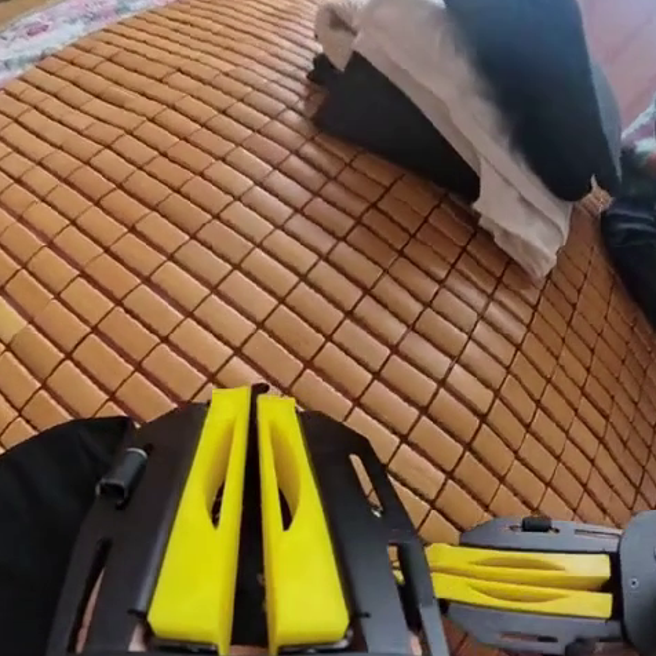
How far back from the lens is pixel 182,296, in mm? 267 millimetres
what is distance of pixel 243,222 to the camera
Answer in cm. 30.5 centimetres
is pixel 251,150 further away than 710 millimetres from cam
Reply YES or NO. NO
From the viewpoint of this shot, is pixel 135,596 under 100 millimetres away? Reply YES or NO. YES
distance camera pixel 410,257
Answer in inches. 13.2 inches
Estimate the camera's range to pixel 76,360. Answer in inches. 9.0 inches
